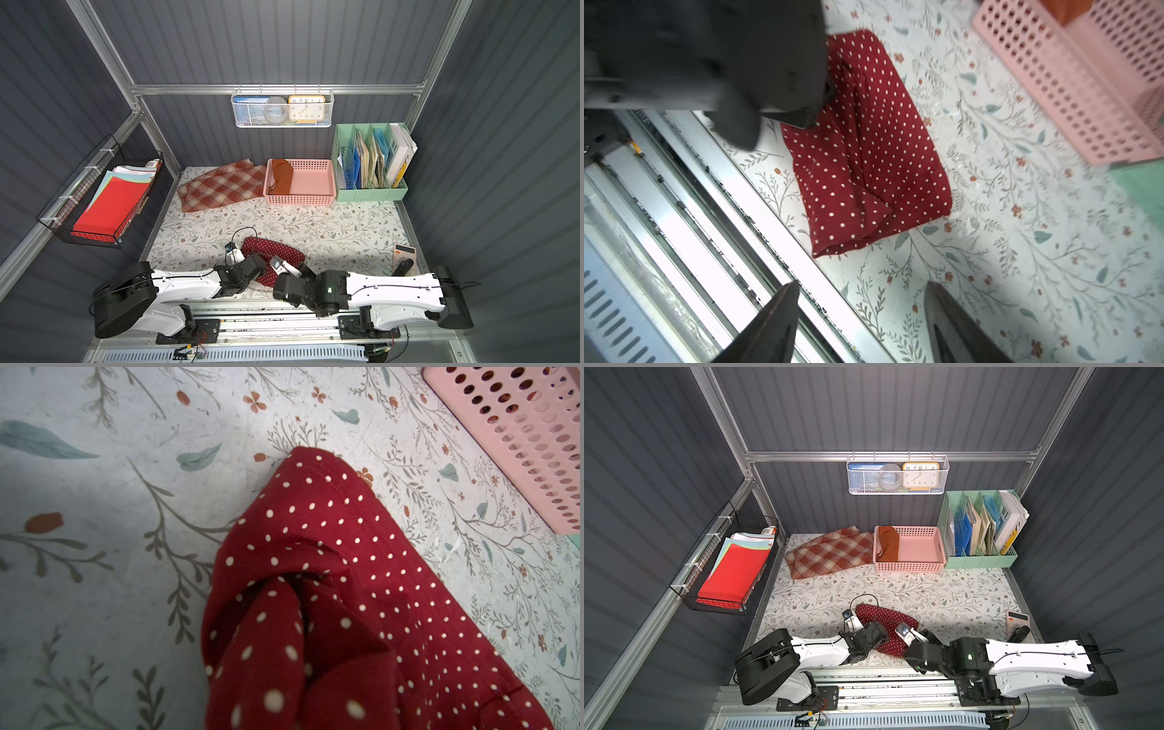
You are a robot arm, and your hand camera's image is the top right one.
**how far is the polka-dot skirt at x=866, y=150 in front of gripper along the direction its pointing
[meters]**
0.20

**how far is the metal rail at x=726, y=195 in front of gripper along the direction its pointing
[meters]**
0.14

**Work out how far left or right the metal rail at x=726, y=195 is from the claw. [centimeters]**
16 left

